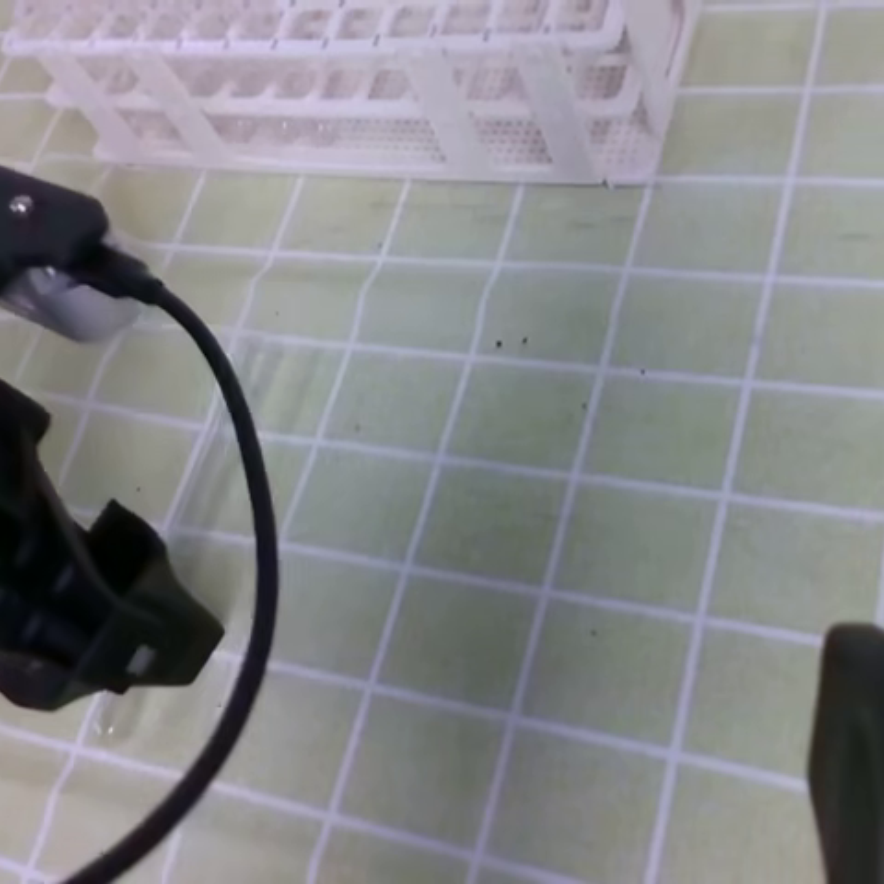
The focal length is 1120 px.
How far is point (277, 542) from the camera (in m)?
0.38
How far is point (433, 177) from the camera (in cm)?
42.5
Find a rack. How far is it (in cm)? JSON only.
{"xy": [356, 74], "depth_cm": 39.3}
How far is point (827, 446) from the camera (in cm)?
33.7
